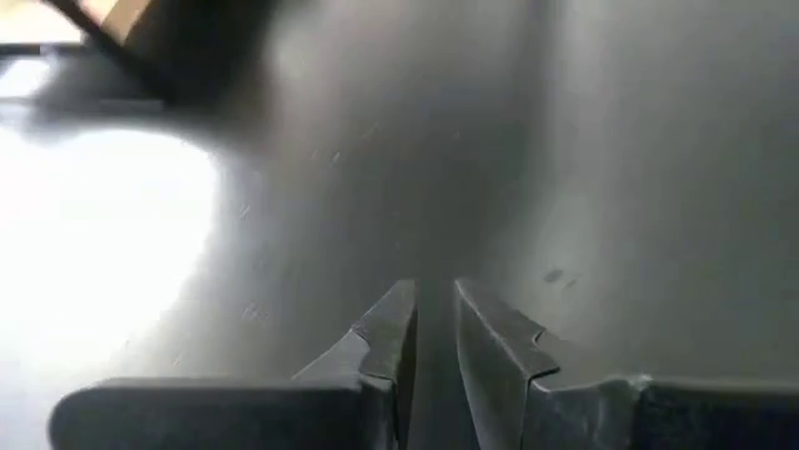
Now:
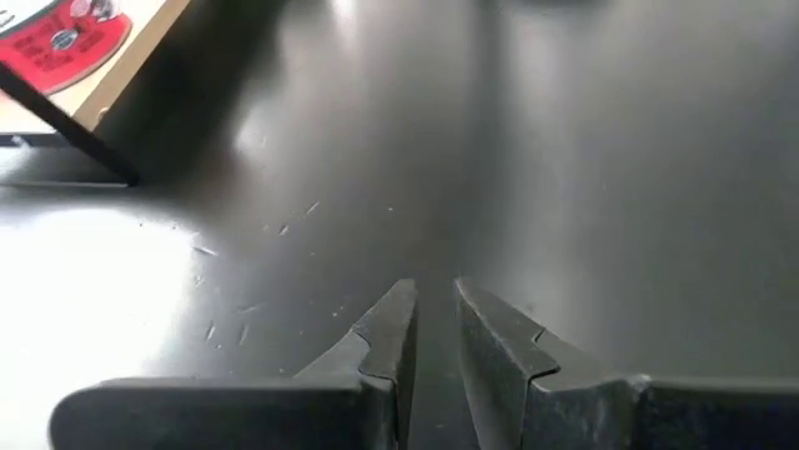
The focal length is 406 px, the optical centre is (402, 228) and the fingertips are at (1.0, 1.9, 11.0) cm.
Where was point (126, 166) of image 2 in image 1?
[161, 84]
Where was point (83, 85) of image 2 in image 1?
out of view
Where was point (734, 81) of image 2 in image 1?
out of view
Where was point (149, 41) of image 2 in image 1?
out of view
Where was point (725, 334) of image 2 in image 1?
out of view
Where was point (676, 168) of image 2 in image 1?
out of view
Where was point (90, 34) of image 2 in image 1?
out of view
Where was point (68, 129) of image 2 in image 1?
[99, 37]
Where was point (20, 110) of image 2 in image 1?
[49, 12]
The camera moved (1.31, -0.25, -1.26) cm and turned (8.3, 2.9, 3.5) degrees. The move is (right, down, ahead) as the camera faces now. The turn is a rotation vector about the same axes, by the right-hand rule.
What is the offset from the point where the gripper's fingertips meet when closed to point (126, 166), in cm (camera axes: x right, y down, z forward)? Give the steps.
Same point in image 1: (161, 84)
Lens distortion: small
Corrected for the turn = (161, 84) rotated by (-8.3, -2.9, -3.5) degrees = (135, 159)
Disparity in x = 135 - 126 = 9 px, too small to triangulate
Depth ~ 22.0 cm
Right of the camera = (x - centre x) * depth / focal length = (126 - 402) * 22.0 / 406 = -15.0 cm
Down from the camera = (y - centre y) * depth / focal length = (166 - 228) * 22.0 / 406 = -3.4 cm
Offset = (right, down, depth) - fingertips = (-15.0, -3.4, 22.0) - (1.0, 1.9, 11.0) = (-16.0, -5.3, 11.0) cm
Would the fingertips close on that exact spot? no
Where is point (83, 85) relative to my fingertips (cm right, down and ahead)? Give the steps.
Same point in image 1: out of view, so can't triangulate
Depth ~ 20.6 cm
Right of the camera ~ -16.5 cm
Down from the camera ~ -7.4 cm
Offset = (right, down, depth) - fingertips = (-16.5, -7.4, 20.6) - (1.0, 1.9, 11.0) = (-17.5, -9.3, 9.6) cm
Would the fingertips close on that exact spot? no
